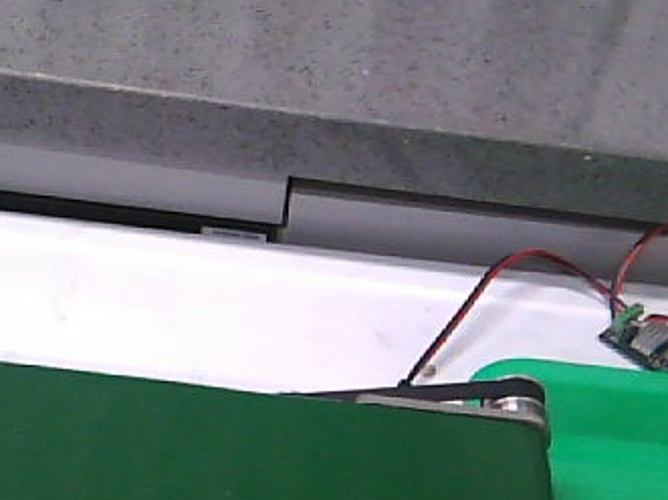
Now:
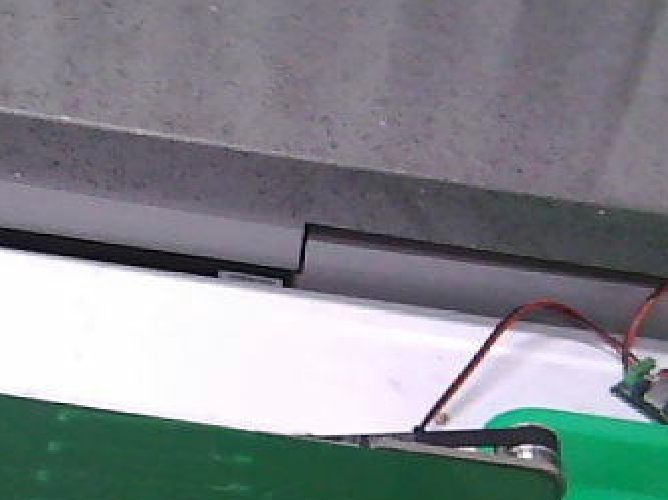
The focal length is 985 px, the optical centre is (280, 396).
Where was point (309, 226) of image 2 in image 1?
[293, 180]
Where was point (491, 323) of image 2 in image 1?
[478, 273]
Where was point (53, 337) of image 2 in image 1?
[36, 300]
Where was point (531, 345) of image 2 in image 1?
[519, 294]
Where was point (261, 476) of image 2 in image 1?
[246, 436]
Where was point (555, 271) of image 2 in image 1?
[543, 219]
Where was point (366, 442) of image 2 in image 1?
[351, 398]
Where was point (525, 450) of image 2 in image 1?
[511, 402]
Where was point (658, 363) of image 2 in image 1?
[646, 309]
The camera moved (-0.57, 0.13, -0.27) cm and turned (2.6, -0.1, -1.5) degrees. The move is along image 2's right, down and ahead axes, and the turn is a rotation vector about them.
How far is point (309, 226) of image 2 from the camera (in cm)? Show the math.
Match in image 1: (293, 180)
Lens distortion: small
With the camera's turn undone = (293, 180) rotated by (-2.6, 0.1, 1.5) degrees = (300, 227)
Disparity in x = 300 - 309 = -9 px, too small to triangulate
Estimated depth ~ 56.4 cm
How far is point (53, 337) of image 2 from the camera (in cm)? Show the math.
Match in image 1: (36, 300)
Lens distortion: small
With the camera's turn undone = (36, 300) rotated by (-2.6, 0.1, 1.5) degrees = (41, 339)
Disparity in x = 41 - 53 = -12 px
Pixels from centre = 41 - 280 = -239 px
Depth = (focal length * move right - pixels from centre * move ahead) / disparity = (985 * (-0.57) - (-239) * (-0.27)) / (-12) = (-561.45 - 64.53) / (-12) = -625.98 / (-12) = 52.2 cm
